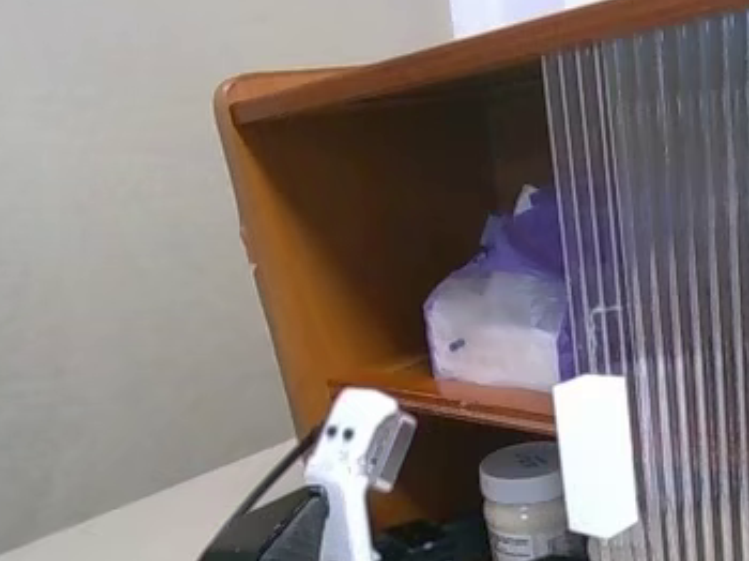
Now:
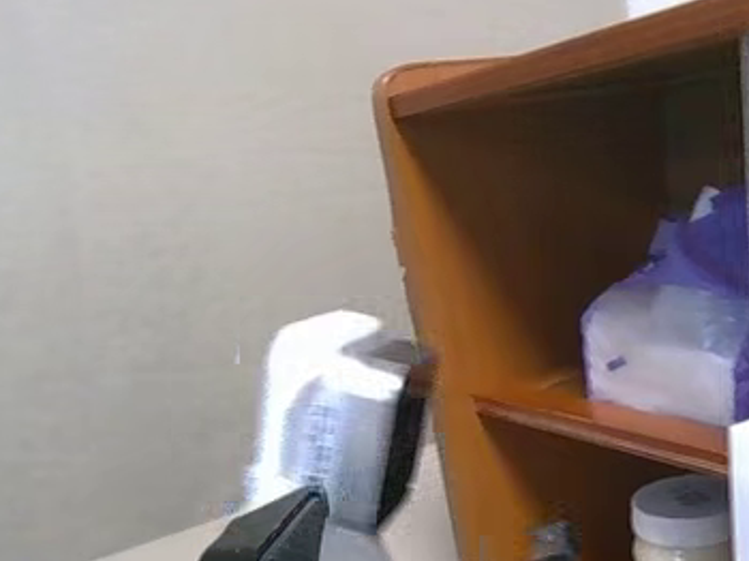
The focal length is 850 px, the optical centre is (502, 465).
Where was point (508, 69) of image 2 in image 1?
[342, 81]
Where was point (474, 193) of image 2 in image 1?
[315, 193]
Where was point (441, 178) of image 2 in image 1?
[284, 180]
